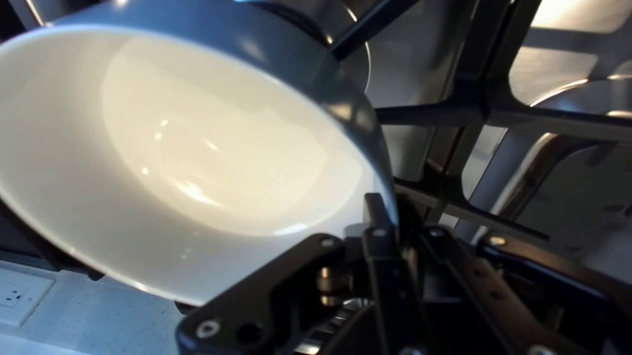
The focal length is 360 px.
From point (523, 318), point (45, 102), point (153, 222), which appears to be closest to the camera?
point (523, 318)

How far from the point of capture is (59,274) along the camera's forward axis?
1.969ft

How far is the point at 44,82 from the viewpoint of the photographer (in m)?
0.146

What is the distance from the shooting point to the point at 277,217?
0.759ft

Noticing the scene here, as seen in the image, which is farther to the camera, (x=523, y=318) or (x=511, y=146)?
(x=511, y=146)

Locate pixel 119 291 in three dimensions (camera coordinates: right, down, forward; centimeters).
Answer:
(-31.9, 18.1, 58.4)

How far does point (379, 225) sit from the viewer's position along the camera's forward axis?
0.135 metres

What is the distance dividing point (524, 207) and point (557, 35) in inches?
5.02

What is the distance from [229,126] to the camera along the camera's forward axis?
0.626 ft

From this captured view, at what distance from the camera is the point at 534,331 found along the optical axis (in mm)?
74

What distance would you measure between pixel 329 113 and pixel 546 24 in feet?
0.581

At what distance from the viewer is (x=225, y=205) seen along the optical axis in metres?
0.232

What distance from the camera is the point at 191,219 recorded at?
233 mm

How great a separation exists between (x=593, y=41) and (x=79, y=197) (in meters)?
0.303

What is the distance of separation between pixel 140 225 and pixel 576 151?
0.279m

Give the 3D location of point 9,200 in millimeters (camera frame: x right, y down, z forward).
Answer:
(-138, 10, 162)

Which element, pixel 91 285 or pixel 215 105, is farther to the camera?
pixel 91 285

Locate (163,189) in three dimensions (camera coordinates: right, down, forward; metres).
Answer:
(-0.095, 0.006, 0.223)

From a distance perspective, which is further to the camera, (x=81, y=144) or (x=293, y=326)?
(x=81, y=144)

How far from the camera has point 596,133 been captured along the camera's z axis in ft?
0.573

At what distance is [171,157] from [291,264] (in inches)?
5.29

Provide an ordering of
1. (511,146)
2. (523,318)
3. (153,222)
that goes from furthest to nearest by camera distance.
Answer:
1. (511,146)
2. (153,222)
3. (523,318)

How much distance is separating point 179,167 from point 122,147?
32 mm
